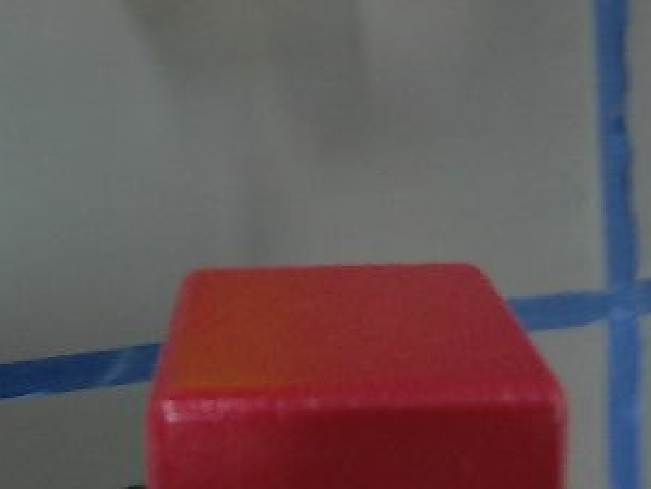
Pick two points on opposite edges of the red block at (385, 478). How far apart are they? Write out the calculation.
True size: about 5.0 cm
Endpoints: (150, 478), (563, 478)
Size in pixels = 563 - 150 = 413 px
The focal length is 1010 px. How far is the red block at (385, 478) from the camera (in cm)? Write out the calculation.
Depth = focal length * true size / size in pixels = 1010 * 5.0 / 413 = 12.2 cm
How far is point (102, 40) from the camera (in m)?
0.27
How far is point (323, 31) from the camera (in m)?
0.27
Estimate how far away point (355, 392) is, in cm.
12.2
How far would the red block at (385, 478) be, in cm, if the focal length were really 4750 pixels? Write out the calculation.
Depth = focal length * true size / size in pixels = 4750 * 5.0 / 413 = 57.5 cm
